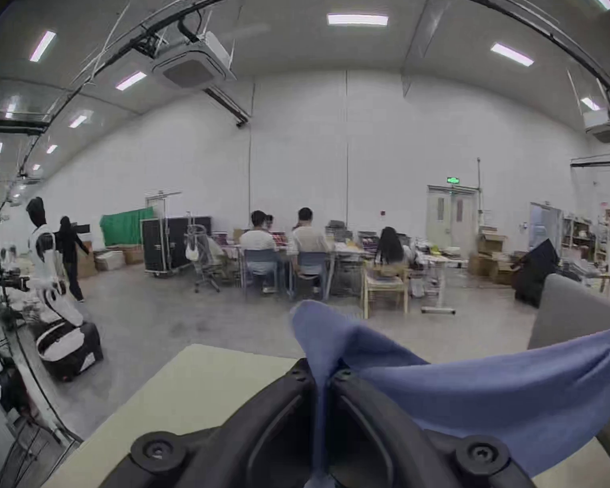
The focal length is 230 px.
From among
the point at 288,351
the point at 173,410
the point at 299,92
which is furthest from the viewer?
the point at 299,92

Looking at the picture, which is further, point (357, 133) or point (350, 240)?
point (357, 133)

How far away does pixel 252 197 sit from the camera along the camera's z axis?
597.3cm

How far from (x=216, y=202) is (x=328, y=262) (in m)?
4.47

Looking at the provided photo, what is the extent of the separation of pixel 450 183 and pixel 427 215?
1090 mm

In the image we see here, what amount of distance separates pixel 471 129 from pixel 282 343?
684.0cm

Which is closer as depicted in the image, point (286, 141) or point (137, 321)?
point (137, 321)

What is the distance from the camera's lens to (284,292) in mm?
3630

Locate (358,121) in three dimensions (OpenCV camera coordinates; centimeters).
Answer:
(131.9, -320.4, 525.1)

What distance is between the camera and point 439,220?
5.28m

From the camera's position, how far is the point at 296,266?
289.3cm

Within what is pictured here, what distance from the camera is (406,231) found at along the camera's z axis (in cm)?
538.3

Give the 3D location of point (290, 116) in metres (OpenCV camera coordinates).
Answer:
(-0.429, -3.423, 5.533)

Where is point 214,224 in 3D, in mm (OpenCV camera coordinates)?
(-2605, -586, 6257)

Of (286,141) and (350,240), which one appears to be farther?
(286,141)

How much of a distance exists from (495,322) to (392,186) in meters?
4.03

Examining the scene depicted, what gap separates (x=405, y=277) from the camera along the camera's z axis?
266.6cm

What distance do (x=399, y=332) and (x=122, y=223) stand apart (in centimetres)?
883.7

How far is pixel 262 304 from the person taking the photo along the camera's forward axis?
3146mm

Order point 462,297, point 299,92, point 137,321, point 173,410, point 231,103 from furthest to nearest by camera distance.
point 299,92, point 231,103, point 462,297, point 137,321, point 173,410

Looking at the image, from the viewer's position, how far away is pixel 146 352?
5.710 feet

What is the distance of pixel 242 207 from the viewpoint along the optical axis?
6.05 m

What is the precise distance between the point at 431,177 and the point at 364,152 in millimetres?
1844
